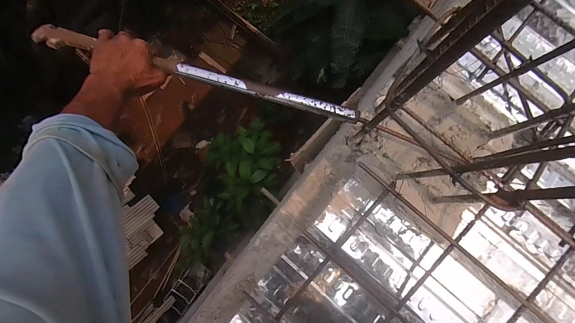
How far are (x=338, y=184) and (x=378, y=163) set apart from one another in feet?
0.291

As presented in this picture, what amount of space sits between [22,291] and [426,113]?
23.42 inches

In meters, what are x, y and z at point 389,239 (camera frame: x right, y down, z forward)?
(0.193, 0.148, 0.468)

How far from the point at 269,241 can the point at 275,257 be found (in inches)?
1.31

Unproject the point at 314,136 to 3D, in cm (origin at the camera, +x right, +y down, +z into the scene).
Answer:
(9.1, -8.5, 84.4)

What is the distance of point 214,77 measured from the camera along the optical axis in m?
0.429

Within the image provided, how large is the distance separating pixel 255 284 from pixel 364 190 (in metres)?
0.288

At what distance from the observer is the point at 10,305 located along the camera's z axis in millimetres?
147

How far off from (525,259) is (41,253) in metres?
0.725

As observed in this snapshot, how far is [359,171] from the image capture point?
48.6 cm

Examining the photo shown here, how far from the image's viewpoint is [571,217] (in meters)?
0.460

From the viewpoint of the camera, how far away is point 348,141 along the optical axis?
53.8 centimetres

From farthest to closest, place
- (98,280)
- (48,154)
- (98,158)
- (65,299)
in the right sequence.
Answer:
1. (98,158)
2. (48,154)
3. (98,280)
4. (65,299)

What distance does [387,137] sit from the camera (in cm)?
49.9

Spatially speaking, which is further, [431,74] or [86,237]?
[431,74]

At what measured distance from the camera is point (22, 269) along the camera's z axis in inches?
6.50

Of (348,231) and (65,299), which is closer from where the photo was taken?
(65,299)

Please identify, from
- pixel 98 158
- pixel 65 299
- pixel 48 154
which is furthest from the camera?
pixel 98 158

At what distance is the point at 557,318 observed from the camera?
487mm

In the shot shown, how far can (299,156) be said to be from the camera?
847mm

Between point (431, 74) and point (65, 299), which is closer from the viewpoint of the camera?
point (65, 299)

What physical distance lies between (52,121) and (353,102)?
756 mm

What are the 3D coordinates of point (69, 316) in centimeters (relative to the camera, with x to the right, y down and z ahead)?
(-14.1, 10.1, 16.0)
